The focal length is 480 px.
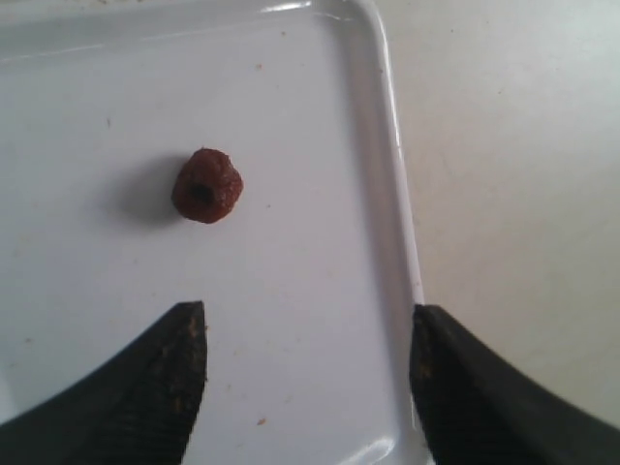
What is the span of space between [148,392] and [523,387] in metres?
0.063

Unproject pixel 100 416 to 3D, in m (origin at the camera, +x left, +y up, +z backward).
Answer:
(0.030, -0.030, -0.069)

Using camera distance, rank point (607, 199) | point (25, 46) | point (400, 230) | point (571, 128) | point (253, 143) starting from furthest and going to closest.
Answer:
1. point (607, 199)
2. point (571, 128)
3. point (400, 230)
4. point (253, 143)
5. point (25, 46)

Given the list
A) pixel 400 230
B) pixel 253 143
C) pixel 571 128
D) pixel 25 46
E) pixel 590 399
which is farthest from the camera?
pixel 590 399

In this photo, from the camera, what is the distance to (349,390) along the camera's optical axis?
239 mm

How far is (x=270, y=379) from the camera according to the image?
21.9 cm

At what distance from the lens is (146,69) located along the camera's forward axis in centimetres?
17.5

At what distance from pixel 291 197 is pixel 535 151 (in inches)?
5.80

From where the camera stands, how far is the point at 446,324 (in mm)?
104

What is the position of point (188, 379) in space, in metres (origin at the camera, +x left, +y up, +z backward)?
(0.026, -0.036, -0.103)

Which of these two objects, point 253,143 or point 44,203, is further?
point 253,143

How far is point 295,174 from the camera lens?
20.7 cm

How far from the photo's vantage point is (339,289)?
22.7 centimetres

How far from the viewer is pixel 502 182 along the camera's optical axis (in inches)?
10.20

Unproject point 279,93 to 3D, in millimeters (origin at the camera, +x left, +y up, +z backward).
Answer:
(12, 49, -198)

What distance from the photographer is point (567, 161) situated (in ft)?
0.910

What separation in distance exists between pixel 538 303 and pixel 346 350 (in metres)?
0.131

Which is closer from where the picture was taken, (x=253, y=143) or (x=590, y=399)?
(x=253, y=143)

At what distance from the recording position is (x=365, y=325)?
237 mm

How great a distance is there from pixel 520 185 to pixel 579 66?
7.5cm

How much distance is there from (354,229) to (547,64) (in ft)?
0.466

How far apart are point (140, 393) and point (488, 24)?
0.232m

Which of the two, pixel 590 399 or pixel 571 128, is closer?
pixel 571 128
